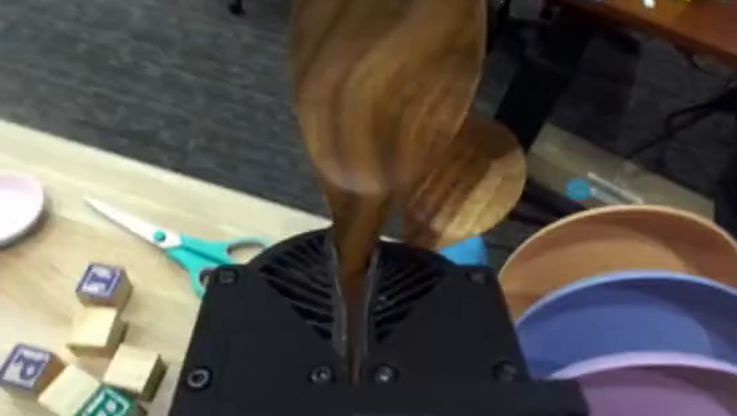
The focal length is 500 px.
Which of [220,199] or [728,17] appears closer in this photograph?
[220,199]

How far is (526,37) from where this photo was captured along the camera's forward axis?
2629mm

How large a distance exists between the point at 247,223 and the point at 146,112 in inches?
55.49

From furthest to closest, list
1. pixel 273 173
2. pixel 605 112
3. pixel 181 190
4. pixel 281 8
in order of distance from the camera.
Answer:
pixel 605 112
pixel 281 8
pixel 273 173
pixel 181 190

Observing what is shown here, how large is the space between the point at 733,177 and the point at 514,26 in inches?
49.03

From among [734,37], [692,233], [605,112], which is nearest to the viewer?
[692,233]

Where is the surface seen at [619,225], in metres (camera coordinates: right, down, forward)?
(0.185, 0.013, 0.378)

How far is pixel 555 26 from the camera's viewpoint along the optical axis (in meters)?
1.411

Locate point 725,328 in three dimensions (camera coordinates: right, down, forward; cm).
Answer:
(23.7, 8.0, 34.3)

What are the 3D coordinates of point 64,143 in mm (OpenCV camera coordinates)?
(-324, -68, 517)

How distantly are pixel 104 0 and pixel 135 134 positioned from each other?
31.97 inches

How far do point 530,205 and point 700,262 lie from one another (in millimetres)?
1599

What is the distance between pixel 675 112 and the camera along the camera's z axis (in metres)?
2.532

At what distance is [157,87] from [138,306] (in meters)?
1.564

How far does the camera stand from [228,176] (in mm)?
1606

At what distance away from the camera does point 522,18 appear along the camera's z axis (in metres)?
2.671

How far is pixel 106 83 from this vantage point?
1748 millimetres

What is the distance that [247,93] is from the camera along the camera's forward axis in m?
1.859

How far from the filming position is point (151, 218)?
480 millimetres

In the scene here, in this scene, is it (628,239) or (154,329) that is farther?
(154,329)

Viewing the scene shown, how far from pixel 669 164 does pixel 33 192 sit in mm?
2491

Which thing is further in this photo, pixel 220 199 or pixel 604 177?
pixel 604 177

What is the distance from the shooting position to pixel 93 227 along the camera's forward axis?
0.463 m
